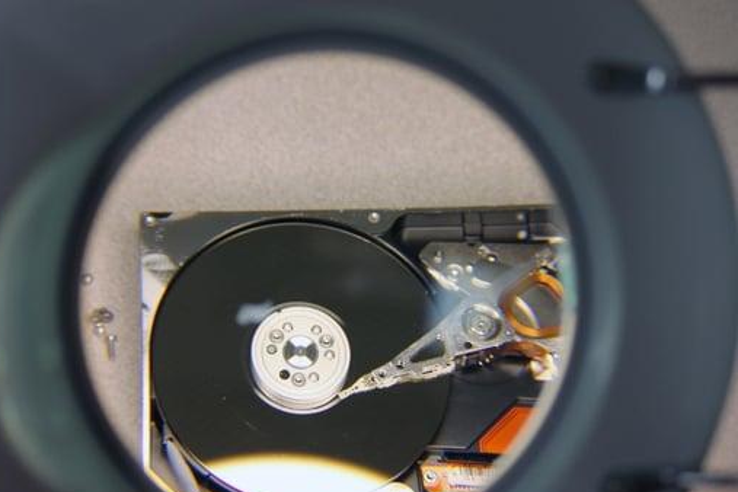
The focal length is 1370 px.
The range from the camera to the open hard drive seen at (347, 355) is 44 cm.
